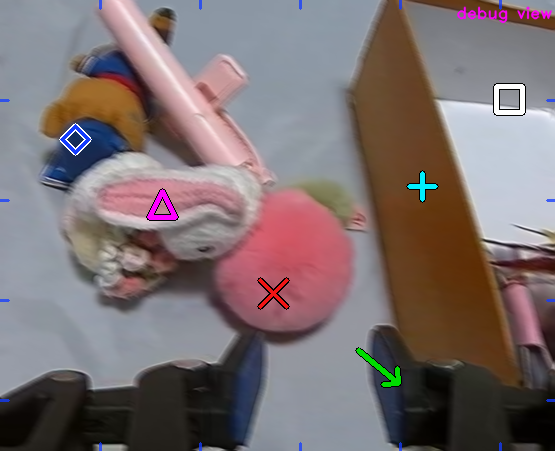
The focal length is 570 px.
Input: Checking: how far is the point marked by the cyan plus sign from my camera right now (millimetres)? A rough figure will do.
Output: Roughly 331 mm
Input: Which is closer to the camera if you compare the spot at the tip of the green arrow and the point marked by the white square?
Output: The spot at the tip of the green arrow
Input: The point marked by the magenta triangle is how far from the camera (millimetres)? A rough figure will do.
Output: Roughly 287 mm
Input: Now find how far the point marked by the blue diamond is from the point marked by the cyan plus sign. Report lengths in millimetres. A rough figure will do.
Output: Roughly 212 mm
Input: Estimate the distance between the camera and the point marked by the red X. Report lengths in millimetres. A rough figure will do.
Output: Roughly 316 mm
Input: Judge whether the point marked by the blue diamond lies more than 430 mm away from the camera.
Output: No
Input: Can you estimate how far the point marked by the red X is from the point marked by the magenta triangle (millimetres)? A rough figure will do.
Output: Roughly 79 mm
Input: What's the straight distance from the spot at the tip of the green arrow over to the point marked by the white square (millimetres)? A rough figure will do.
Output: Roughly 452 mm
